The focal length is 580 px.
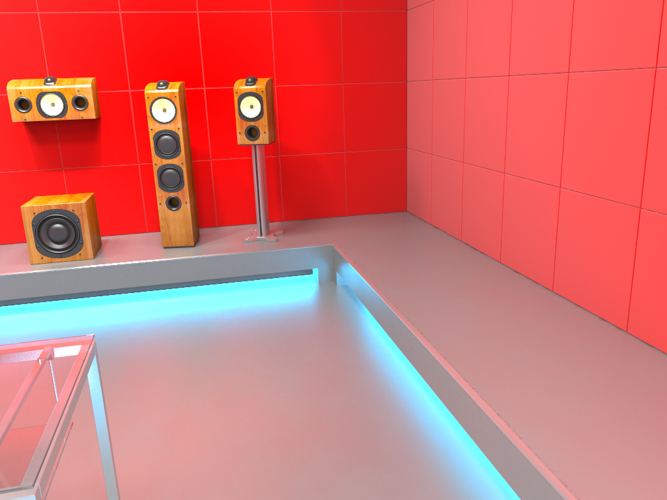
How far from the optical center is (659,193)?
2054 mm

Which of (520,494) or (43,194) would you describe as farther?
(43,194)

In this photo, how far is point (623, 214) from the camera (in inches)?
88.3

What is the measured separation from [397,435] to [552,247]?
1231 millimetres

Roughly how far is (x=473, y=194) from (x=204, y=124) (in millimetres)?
1951

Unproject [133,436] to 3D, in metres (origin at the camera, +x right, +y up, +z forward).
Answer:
(-0.74, -0.69, 2.14)

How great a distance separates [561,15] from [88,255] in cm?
291

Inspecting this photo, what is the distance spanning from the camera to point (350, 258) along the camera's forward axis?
340 centimetres

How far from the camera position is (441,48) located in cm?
372

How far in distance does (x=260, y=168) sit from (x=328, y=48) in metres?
1.10

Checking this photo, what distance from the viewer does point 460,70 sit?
348cm

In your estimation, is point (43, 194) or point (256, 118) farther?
point (43, 194)

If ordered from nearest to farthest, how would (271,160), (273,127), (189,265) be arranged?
(189,265), (273,127), (271,160)

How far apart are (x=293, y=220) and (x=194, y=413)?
92.1 inches

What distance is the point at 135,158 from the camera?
4.06m

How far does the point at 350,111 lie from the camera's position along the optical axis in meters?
4.32

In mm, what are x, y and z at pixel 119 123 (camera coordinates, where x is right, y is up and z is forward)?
(-1474, 873, 3979)

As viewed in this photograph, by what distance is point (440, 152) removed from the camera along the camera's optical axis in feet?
12.7

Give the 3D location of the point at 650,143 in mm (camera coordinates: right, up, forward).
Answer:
(1138, 382, 2074)

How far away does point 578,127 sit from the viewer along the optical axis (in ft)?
8.06

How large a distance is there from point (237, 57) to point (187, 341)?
2122mm

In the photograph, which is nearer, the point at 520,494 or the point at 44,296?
the point at 520,494

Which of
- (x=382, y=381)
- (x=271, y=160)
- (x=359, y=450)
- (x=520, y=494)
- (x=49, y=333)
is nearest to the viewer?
(x=520, y=494)
